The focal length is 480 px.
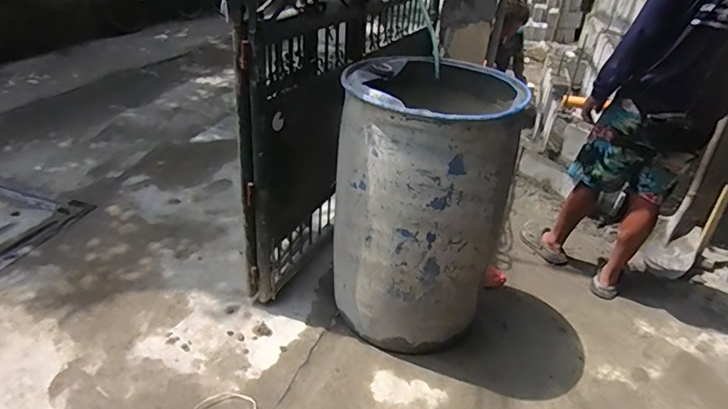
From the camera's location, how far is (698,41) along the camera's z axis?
151.8 centimetres

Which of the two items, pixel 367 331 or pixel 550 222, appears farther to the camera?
pixel 550 222

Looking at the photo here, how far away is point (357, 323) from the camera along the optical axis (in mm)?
1696

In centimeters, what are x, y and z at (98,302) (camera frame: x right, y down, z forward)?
(-102.0, 37.6, 182.8)

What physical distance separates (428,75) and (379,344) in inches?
37.78

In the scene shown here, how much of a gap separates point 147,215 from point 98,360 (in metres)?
0.88

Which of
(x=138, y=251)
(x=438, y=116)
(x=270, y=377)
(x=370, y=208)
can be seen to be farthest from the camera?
(x=138, y=251)

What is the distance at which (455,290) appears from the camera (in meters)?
1.57

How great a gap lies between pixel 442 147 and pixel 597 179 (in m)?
1.01

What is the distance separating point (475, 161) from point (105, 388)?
52.86 inches

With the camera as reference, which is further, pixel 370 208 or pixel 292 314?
pixel 292 314

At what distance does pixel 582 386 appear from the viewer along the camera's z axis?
165.0 cm

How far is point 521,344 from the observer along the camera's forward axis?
70.43 inches

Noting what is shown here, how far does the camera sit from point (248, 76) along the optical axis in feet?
4.52

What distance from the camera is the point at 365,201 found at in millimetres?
1435

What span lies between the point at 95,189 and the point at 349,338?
1715mm

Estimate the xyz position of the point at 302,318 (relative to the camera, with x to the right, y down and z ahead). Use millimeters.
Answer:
(-235, 434, 1807)

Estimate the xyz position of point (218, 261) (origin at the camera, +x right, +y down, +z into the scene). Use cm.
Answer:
(-63.7, 24.9, 208.8)

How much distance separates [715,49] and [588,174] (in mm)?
615

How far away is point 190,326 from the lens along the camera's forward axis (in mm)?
1762

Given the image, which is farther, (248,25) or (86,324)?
(86,324)

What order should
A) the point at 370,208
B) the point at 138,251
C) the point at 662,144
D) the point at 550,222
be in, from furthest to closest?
the point at 550,222
the point at 138,251
the point at 662,144
the point at 370,208

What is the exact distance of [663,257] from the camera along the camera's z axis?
7.375 ft
